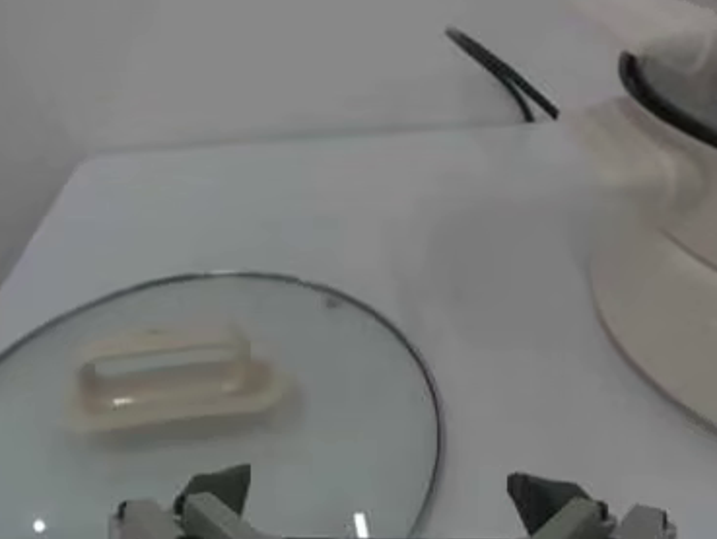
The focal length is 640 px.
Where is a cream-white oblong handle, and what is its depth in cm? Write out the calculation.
Location: (191, 376)
Edges: (74, 387), (267, 363)
Apparent size = √((267 - 74)² + (387 - 363)²) = 194 px
Real size ≈ 9.7 cm
Distance = focal length × real size / apparent size = 640 × 9.7 / 194 = 32.0 cm
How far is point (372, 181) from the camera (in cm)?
56.6
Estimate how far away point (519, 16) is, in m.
0.58
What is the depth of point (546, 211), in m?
0.51
